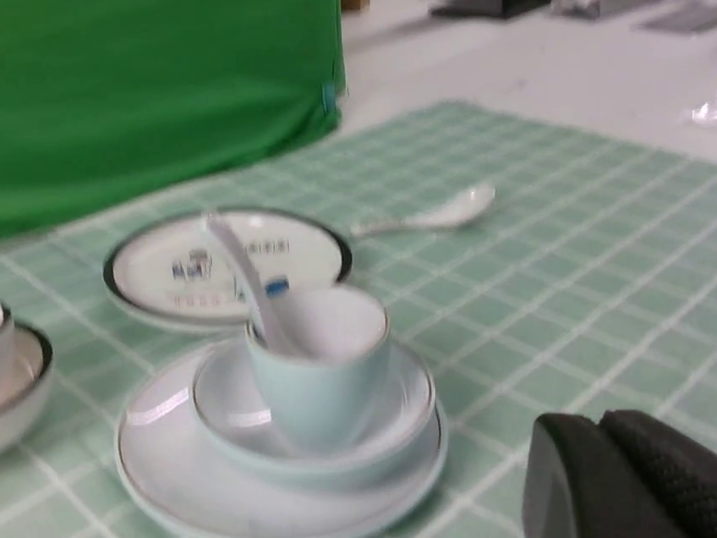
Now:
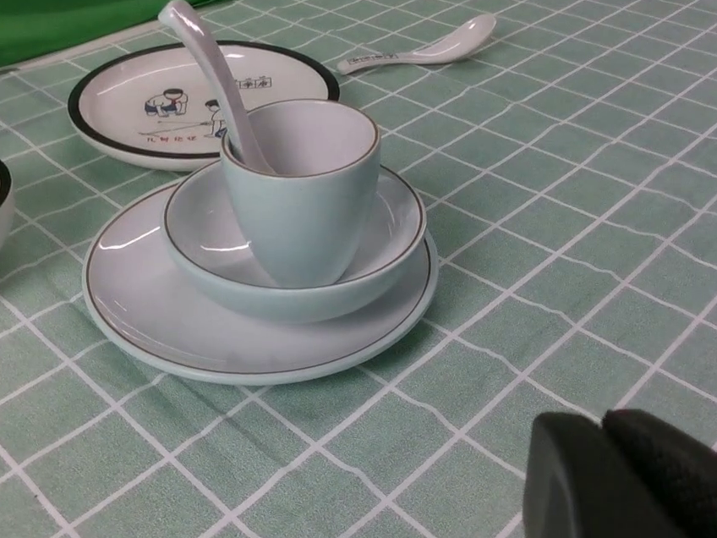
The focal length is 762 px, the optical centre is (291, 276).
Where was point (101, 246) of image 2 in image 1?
[132, 413]
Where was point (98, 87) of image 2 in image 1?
[130, 255]
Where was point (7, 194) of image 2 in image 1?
[49, 368]
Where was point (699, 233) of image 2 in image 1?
[695, 395]
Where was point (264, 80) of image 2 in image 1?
[282, 245]
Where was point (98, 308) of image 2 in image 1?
[128, 473]
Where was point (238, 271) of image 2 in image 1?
[260, 438]
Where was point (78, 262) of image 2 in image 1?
[109, 424]
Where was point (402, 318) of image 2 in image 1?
[415, 484]
